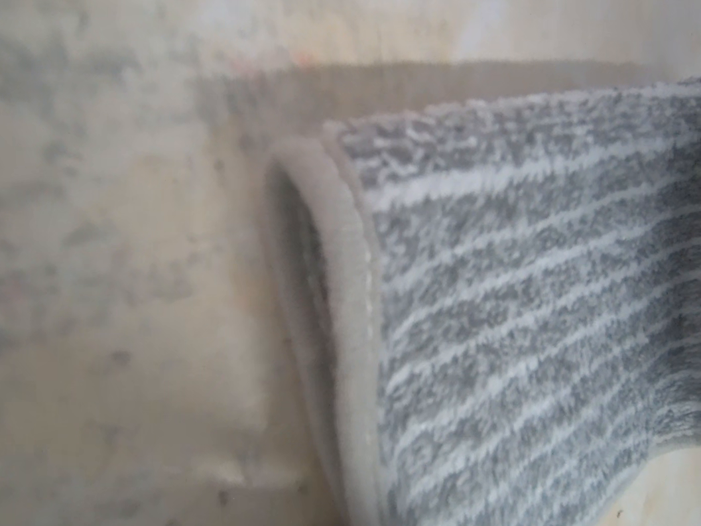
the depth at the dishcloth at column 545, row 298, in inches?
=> 3.9
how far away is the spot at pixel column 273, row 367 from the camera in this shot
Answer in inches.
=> 3.0
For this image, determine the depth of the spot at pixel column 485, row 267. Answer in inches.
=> 3.4
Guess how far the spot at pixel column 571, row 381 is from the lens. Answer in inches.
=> 4.3
